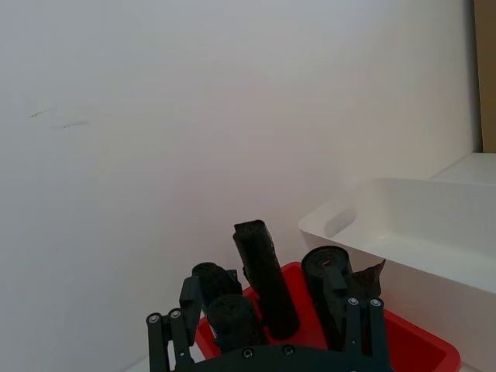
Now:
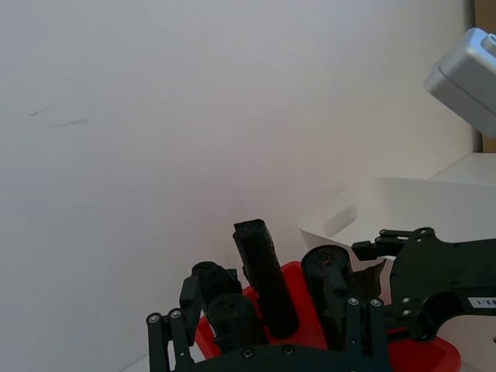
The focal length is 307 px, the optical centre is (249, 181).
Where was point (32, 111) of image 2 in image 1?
[32, 114]
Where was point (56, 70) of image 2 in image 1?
[57, 72]
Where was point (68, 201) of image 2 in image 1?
[69, 203]
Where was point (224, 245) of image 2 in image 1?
[224, 246]
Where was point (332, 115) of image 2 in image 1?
[332, 116]
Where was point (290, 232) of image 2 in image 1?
[290, 233]
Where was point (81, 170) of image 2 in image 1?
[82, 172]
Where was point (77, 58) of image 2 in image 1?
[77, 60]
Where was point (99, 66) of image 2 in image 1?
[99, 68]
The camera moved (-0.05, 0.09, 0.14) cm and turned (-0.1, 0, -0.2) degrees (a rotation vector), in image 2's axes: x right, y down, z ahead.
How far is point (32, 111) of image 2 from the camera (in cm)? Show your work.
Match in image 1: (32, 114)
Lens distortion: small
Corrected for the turn = (32, 114) rotated by (0.1, 0, 0.2) degrees = (32, 113)
Disparity in y = 113 − 111 = 2 px, too small to triangulate
Depth ≈ 35.9 cm
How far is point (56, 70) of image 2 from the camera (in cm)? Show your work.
Match in image 1: (57, 72)
Lens distortion: small
Corrected for the turn = (57, 72) rotated by (0.1, 0, 0.2) degrees = (57, 71)
Disparity in x = 57 − 56 = 1 px, too small to triangulate
Depth ≈ 36.5 cm
